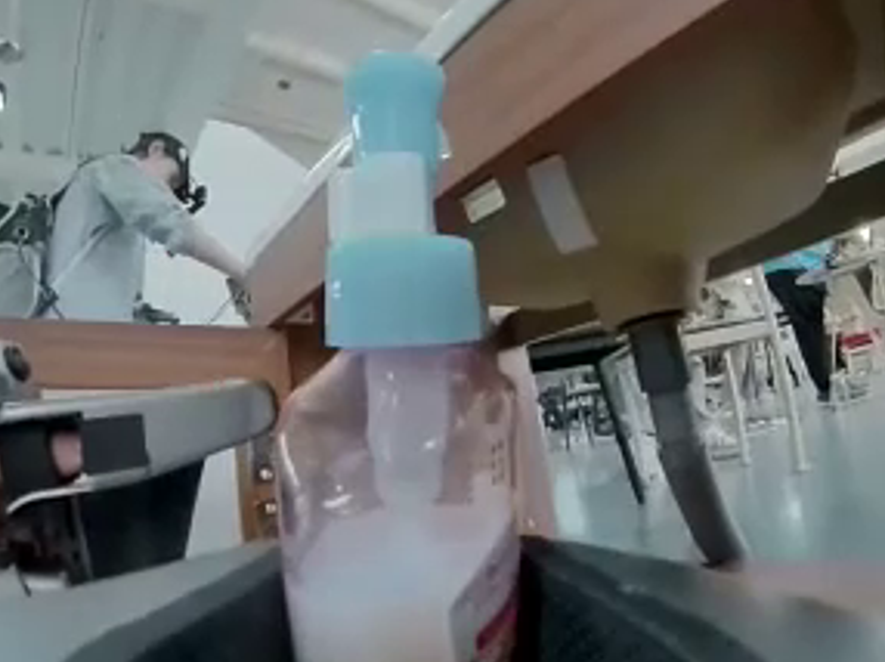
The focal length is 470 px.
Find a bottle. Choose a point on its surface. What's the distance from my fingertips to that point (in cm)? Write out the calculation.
Where the fingertips would meet: pixel (384, 538), depth ≈ 10.7 cm
Bottle: pixel (400, 542), depth ≈ 7.3 cm
Forward = object depth - fingertip depth = 7.3 - 10.7 = -3.4 cm
Right of the fingertips ≈ 0.5 cm
Down from the fingertips ≈ -1.6 cm
Distance = √(forward² + right² + down²) = √((-3.4)² + 0.5² + (-1.6)²) = 3.8 cm
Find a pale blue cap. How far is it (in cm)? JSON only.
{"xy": [400, 289], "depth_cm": 7.4}
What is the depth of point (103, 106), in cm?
262.2
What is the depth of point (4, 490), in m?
0.124
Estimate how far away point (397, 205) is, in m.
0.080
